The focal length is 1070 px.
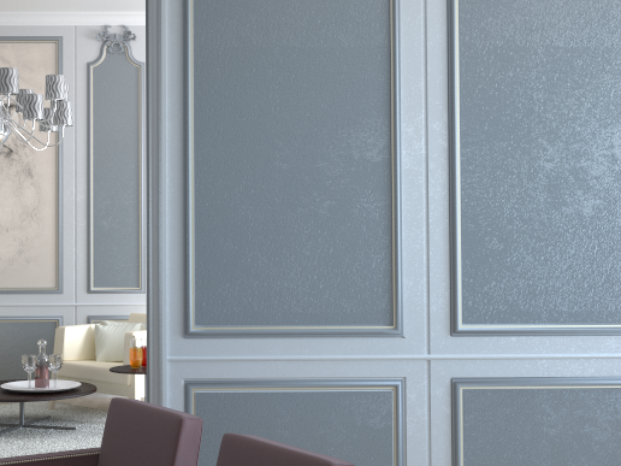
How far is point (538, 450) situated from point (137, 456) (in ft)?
5.76

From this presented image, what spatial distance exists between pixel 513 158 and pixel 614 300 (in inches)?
25.9

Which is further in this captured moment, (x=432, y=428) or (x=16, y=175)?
(x=16, y=175)

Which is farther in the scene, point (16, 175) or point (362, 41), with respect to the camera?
point (16, 175)

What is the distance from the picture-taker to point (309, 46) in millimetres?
4033

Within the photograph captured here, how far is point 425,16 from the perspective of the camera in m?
4.09

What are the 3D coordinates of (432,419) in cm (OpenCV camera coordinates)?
(45, 70, 407)

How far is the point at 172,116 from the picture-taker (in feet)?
13.0

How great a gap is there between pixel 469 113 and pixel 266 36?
2.70ft

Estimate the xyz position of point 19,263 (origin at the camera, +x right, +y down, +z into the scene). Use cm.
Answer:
(-207, 22, 746)

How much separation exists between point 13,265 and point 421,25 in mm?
4338

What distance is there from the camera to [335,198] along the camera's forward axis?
404 centimetres

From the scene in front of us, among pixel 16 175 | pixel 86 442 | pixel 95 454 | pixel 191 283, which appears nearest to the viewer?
pixel 95 454

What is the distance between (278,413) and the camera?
13.1 feet

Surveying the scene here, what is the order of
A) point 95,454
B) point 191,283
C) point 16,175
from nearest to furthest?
point 95,454 → point 191,283 → point 16,175

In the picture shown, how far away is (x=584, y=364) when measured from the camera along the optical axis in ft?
13.6

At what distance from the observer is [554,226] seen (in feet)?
13.5

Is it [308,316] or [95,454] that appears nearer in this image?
[95,454]

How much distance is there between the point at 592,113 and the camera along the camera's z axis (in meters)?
4.15

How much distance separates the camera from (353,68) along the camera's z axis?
4051 millimetres

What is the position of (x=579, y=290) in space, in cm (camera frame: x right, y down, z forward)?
(101, 22, 413)

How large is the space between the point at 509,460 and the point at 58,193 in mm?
4382

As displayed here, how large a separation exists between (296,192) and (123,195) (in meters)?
3.75
